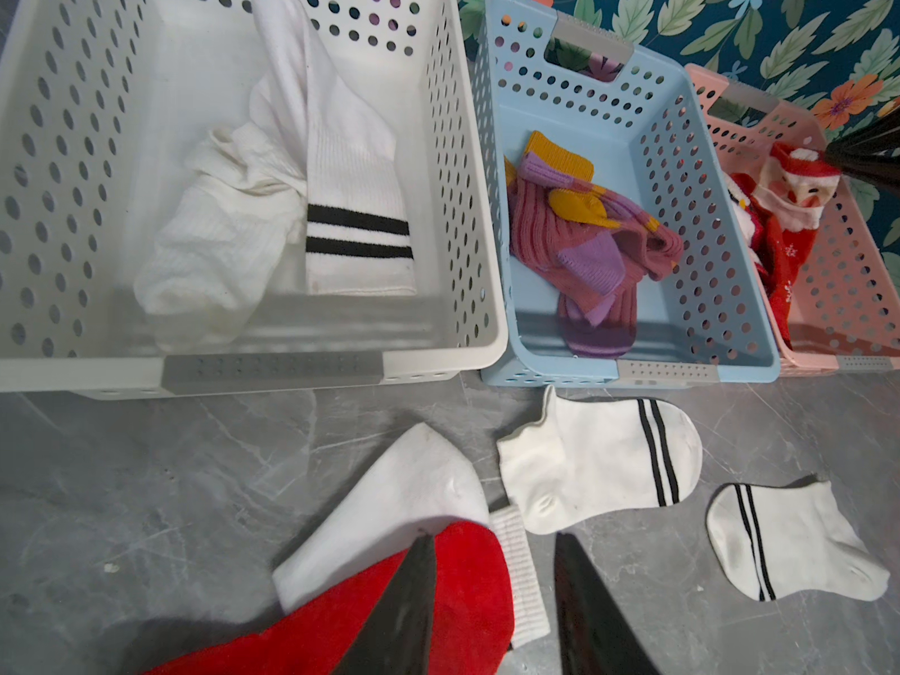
[request] Which side of the image centre has room free of the white basket @ (x=120, y=76), left or right?
[reply] right
[request] From the camera's view, which side of the gripper, left or right, is opposite the side the white sock @ (x=787, y=544) is on?
[reply] left
[request] Which way, left or right, should the robot turn its wrist to bring the white sock @ (x=787, y=544) to the middle of the picture?
[reply] right
